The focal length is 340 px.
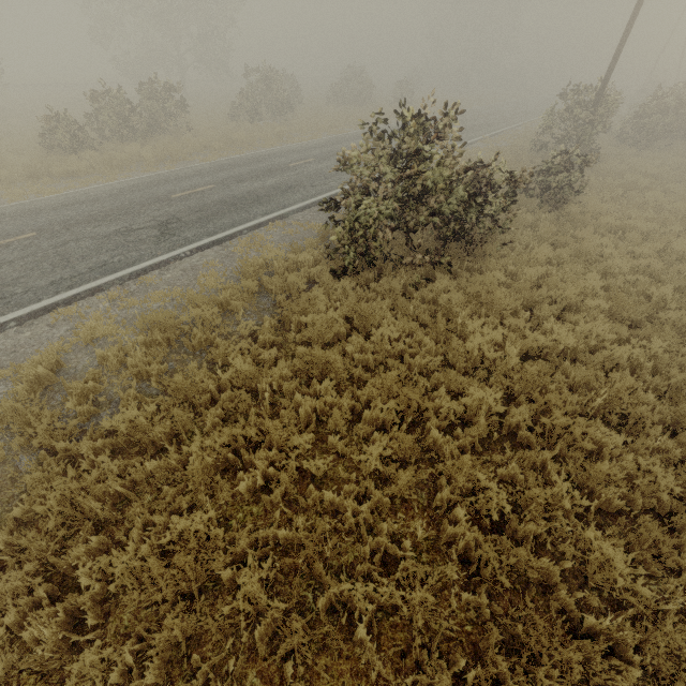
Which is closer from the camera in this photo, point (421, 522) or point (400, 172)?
point (421, 522)

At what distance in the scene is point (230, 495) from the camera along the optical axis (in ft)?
14.6

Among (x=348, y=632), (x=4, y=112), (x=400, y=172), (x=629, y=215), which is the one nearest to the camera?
(x=348, y=632)

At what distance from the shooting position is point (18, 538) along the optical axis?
390 centimetres

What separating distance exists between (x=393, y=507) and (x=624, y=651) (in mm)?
2435

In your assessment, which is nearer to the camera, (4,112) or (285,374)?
(285,374)

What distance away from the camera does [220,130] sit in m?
22.7

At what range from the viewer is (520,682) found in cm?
304

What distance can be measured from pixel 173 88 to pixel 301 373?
70.4ft

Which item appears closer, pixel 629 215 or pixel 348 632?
pixel 348 632

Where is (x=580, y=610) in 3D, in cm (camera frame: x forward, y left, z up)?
(360, -249, -281)

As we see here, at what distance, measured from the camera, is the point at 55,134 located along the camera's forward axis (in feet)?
53.2

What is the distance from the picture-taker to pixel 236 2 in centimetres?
3322

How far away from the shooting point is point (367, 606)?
3.34m

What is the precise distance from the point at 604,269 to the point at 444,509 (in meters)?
8.23

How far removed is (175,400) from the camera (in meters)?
5.10

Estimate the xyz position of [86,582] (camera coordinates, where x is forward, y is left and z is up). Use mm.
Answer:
(3445, 2579, -2406)

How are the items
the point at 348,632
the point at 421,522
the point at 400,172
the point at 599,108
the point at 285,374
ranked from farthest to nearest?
the point at 599,108, the point at 400,172, the point at 285,374, the point at 421,522, the point at 348,632

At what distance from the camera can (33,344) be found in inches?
248

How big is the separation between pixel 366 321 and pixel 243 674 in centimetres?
526

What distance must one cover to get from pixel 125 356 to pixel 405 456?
5.11 metres

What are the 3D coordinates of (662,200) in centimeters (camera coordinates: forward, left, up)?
(1257, -1173, 520)

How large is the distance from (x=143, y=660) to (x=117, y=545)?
123cm
